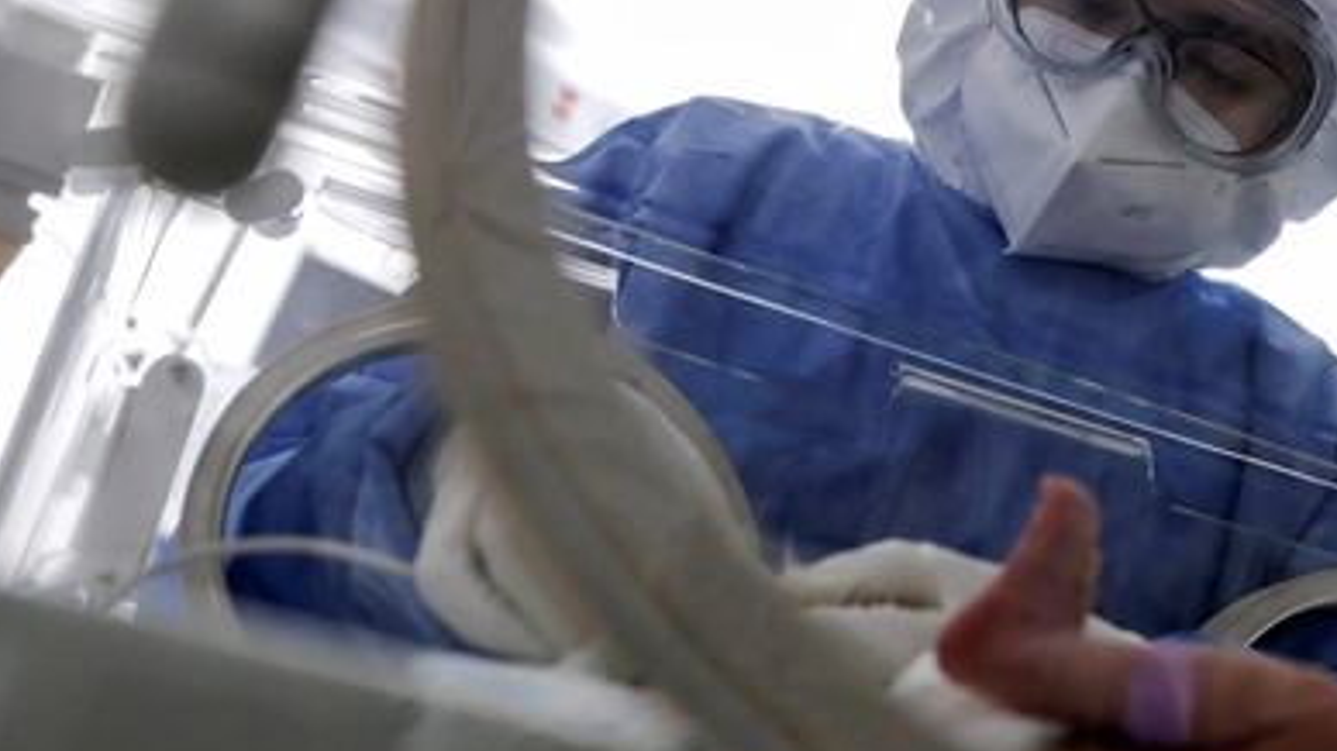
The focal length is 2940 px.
What's the range from the camera to the blue protective gown at 890,401 in centimeters? No need to be exact. Don't use digits. one hundred thirty-three centimetres
